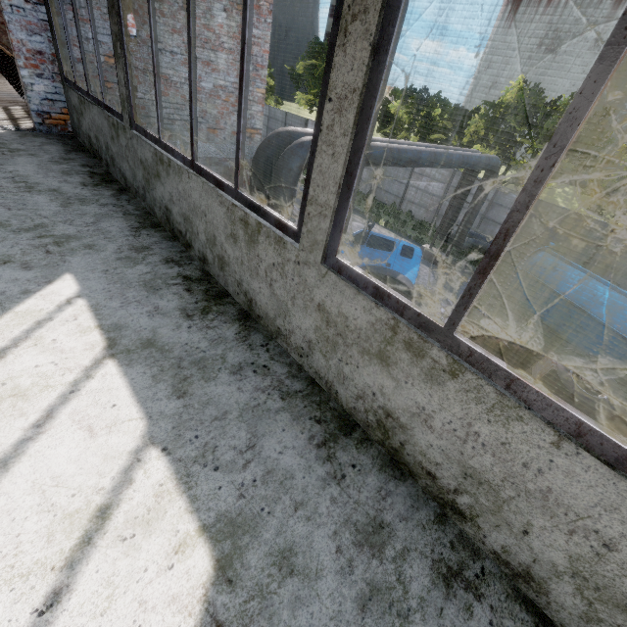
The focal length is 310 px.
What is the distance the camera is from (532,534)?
130cm

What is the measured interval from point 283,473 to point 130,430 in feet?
2.71

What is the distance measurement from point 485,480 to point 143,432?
1.68 m

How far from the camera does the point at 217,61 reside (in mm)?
6578

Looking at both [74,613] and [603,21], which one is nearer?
[74,613]

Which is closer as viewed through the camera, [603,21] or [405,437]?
[405,437]

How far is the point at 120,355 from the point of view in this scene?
78.9 inches

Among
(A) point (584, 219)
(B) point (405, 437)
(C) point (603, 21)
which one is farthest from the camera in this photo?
(C) point (603, 21)

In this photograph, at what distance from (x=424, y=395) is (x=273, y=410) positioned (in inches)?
35.0

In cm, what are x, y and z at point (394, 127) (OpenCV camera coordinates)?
(710, -1630, 2753)

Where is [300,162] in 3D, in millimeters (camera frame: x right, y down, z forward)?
(-283, -3244, 6719)

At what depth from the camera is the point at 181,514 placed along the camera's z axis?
1.38 metres

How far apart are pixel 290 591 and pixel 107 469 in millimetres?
974

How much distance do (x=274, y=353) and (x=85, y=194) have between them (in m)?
3.40

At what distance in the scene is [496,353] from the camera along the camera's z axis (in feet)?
21.4

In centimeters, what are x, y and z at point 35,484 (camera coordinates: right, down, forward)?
(-121, 74, 136)

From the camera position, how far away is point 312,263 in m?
1.85

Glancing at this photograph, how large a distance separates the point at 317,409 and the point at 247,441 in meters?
0.47

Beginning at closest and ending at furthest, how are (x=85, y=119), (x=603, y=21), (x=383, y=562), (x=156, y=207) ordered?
(x=383, y=562), (x=156, y=207), (x=85, y=119), (x=603, y=21)

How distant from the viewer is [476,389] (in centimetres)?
131

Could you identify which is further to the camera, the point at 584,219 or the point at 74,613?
the point at 584,219

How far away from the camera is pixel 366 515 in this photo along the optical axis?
1.53 metres

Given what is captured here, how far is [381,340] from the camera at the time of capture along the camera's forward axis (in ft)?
5.31
